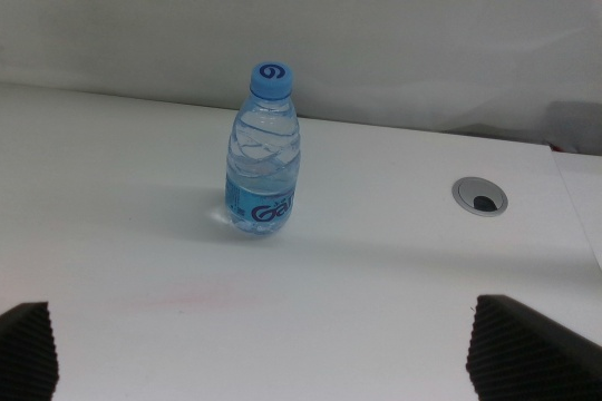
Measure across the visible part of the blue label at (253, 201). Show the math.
True size ≈ 6.1 cm
Opposite edges: (226, 197), (291, 207)
Size in pixels = √((291 - 226)² + (207 - 197)²) = 66 px
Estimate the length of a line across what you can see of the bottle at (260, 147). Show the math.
True size ≈ 6.2 cm
Opposite edges: (228, 145), (299, 150)
Size in pixels = √((299 - 228)² + (150 - 145)²) = 71 px
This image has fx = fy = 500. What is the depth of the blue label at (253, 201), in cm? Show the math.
Distance from the camera = focal length · true size / size in pixels = 500 · 6.1 / 66 = 46.2 cm
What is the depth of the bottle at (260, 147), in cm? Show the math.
Distance from the camera = focal length · true size / size in pixels = 500 · 6.2 / 71 = 43.7 cm
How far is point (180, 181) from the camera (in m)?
0.522
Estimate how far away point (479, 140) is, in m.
0.597
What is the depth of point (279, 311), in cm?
42.8
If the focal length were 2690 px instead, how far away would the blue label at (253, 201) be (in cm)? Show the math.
Distance from the camera = focal length · true size / size in pixels = 2690 · 6.1 / 66 = 248.6 cm
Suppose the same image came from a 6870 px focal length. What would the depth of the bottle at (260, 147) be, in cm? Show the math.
Distance from the camera = focal length · true size / size in pixels = 6870 · 6.2 / 71 = 599.9 cm
